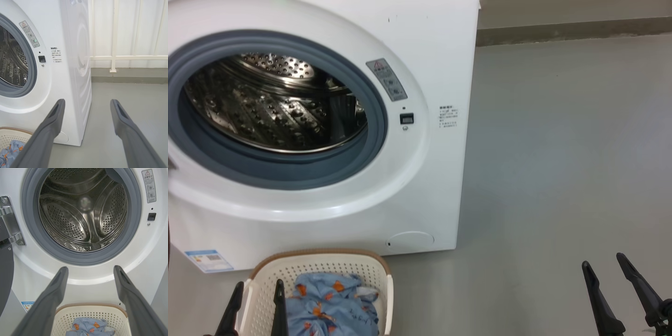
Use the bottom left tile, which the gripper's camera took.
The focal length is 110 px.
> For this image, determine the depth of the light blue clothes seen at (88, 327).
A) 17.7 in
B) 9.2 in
A
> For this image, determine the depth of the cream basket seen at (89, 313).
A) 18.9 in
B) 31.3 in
A
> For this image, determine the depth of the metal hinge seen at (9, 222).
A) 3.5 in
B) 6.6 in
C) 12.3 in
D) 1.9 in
C
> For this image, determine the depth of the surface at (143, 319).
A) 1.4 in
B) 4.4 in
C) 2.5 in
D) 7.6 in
C
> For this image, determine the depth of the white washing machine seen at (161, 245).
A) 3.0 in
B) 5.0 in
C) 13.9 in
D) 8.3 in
C
